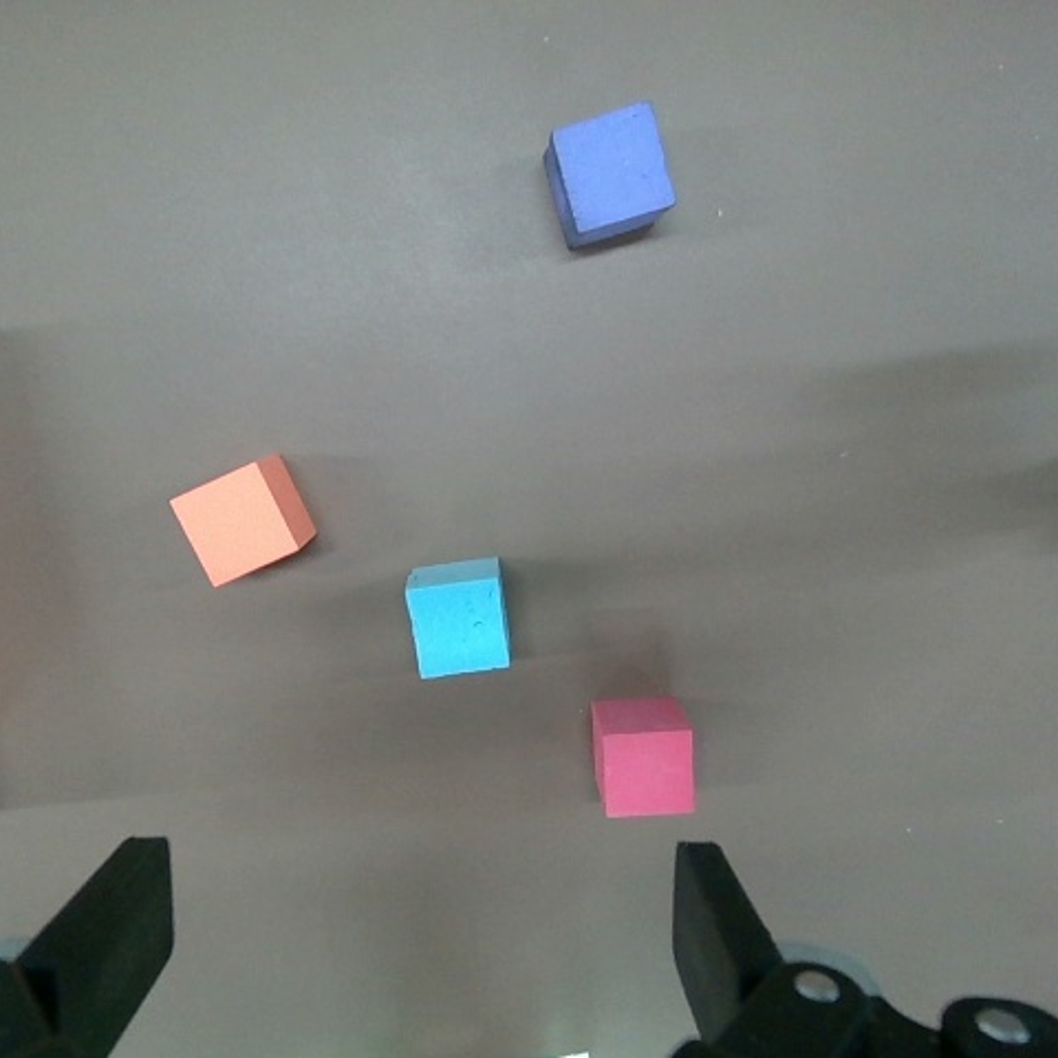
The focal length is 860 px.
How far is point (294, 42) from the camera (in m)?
0.523
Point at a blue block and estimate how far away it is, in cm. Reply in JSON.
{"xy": [609, 175], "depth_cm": 48.5}
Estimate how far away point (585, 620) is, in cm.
59.6
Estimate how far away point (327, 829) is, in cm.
62.8
